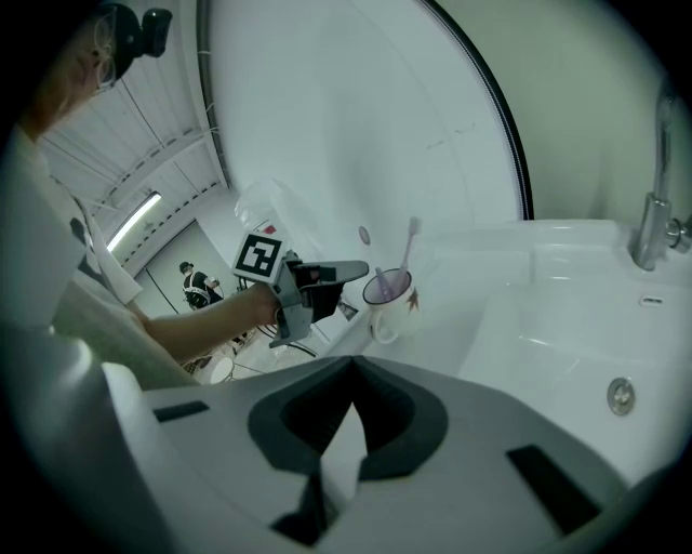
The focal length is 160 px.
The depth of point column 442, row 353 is 20 cm.
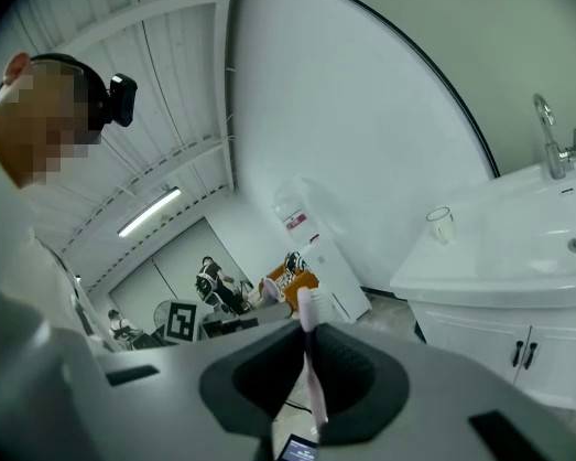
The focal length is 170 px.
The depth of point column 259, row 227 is 400 cm.
